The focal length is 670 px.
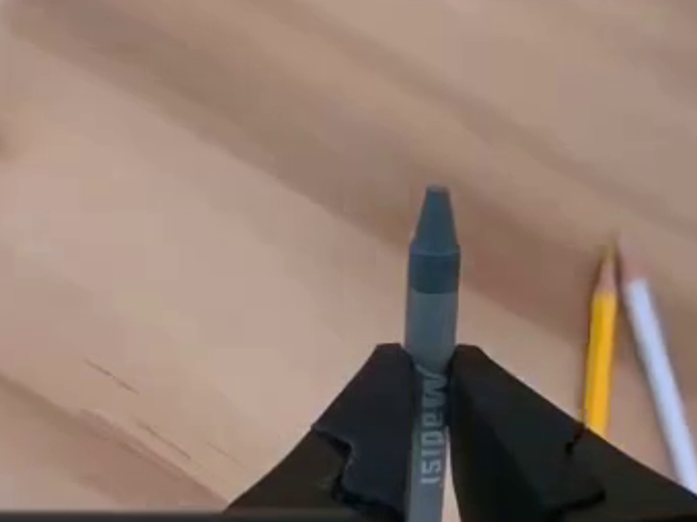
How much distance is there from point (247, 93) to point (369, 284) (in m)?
0.076

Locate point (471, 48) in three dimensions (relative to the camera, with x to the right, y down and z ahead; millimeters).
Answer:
(39, -68, 211)

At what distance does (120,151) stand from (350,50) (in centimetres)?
8.7

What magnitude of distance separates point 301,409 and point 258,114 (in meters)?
0.102

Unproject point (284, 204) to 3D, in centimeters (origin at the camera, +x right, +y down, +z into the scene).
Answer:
(-2.1, -1.9, 22.6)

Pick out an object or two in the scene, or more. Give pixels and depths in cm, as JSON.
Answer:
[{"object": "grey crayon", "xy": [430, 294], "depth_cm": 10.1}]

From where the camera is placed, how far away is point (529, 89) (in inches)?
8.23

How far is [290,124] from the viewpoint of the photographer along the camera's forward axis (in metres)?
0.223

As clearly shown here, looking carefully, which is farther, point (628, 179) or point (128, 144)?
point (128, 144)

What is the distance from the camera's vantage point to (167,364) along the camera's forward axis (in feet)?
0.782

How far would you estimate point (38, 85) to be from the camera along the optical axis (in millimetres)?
236

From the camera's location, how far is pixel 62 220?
240 mm

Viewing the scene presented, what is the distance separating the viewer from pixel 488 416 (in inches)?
3.14

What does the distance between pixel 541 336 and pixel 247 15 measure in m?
0.143

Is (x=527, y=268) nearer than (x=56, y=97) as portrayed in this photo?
Yes

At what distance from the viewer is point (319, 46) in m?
0.219

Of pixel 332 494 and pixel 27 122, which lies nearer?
pixel 332 494

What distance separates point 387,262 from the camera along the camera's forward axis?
0.222 m
